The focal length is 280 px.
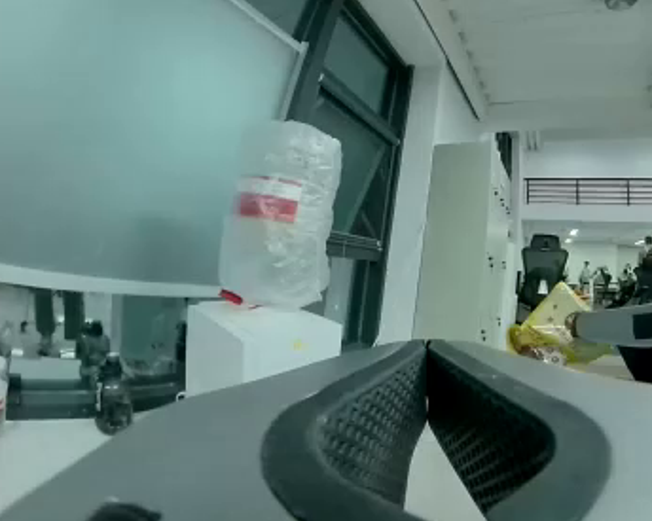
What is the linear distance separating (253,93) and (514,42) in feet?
7.741

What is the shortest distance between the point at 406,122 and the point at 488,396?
2396 mm

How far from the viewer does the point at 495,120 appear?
2.837m

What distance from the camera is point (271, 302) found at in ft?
2.466

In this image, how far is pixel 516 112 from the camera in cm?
265.3

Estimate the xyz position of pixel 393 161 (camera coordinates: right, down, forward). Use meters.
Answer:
(0.495, -0.759, 2.084)

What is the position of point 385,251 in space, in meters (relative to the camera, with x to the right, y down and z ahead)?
(0.431, -0.064, 2.095)

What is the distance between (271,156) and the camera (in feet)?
2.280

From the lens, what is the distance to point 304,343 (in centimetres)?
73.3

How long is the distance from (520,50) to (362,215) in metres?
2.186

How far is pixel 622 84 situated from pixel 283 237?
3.658 meters

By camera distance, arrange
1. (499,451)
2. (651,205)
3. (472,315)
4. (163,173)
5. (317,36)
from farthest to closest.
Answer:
(651,205) > (472,315) > (317,36) > (163,173) > (499,451)

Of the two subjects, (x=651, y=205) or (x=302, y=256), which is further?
(x=651, y=205)

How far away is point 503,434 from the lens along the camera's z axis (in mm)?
65

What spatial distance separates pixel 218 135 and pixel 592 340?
137.1 centimetres

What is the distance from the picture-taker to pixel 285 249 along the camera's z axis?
0.695m

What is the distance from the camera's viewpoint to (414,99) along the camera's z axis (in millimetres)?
2064

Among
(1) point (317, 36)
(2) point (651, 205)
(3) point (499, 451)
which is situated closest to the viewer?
(3) point (499, 451)

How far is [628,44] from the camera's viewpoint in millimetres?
1087

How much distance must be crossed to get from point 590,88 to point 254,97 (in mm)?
3376

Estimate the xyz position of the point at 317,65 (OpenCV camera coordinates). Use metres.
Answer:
(-0.102, -1.005, 1.323)

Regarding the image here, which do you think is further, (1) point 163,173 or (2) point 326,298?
(2) point 326,298

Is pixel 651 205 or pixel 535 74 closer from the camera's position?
pixel 535 74
